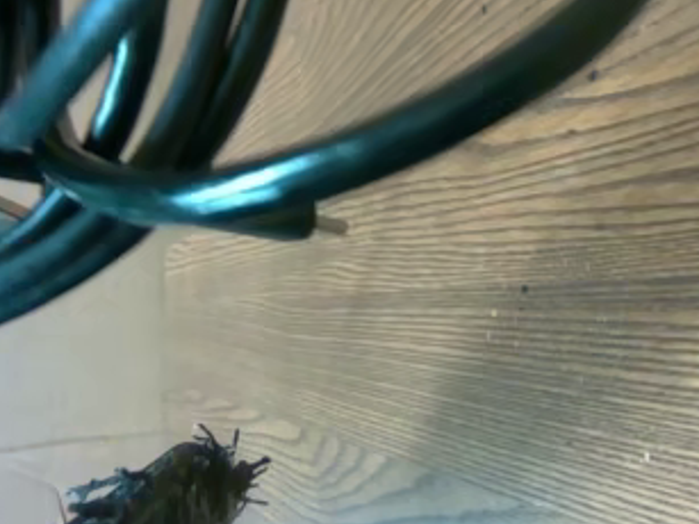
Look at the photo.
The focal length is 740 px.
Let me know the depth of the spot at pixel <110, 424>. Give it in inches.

around 36.1 in

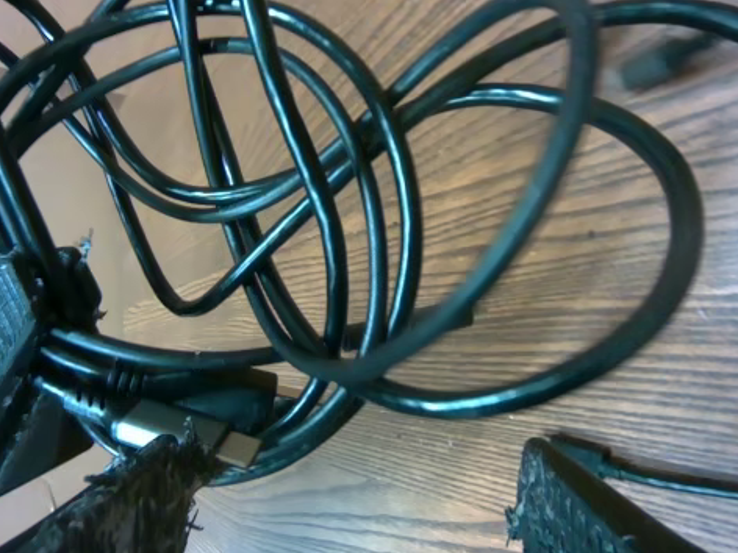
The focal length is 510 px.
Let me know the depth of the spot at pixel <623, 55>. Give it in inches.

around 7.2 in

